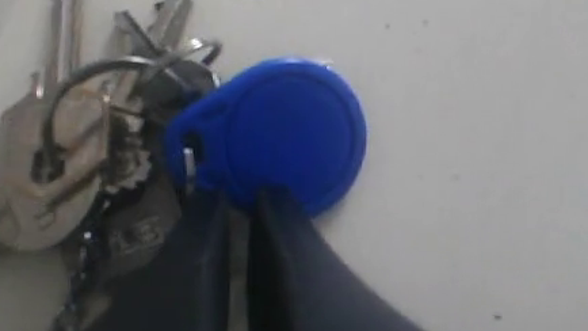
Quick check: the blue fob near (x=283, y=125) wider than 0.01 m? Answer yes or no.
Yes.
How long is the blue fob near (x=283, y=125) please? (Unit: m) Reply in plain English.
The real-world length of the blue fob near (x=283, y=125) comes to approximately 0.037 m.
